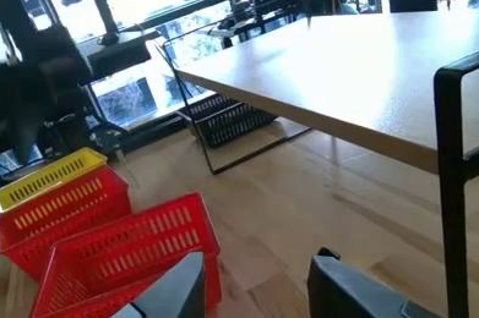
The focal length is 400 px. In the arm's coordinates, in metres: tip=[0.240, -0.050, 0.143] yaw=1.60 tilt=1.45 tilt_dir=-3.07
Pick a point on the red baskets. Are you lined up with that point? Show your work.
Red baskets: at (123, 267)
Where the gripper would land if lowered vertically: below the image
Error right in the image ≈ -0.157 m
Error up in the image ≈ 0.235 m
Image right, in the arm's axes = (cos(yaw), sin(yaw)) = (cos(1.60), sin(1.60)) = (-0.029, 1.000)
Image up, in the arm's axes = (-sin(yaw), cos(yaw)) = (-1.000, -0.029)
Move = error right × image right + error up × image up = -0.157 × (-0.029, 1.000) + 0.235 × (-1.000, -0.029) = (-0.230, -0.164) m
New position = tip + move = (0.240, -0.050) + (-0.230, -0.164) = (0.010, -0.214) m
Distance to move = √((-0.230)² + (-0.164)²) = 0.282 m
Lined up (within 0.02 m)? 0.282 ≥ 0.02, so no
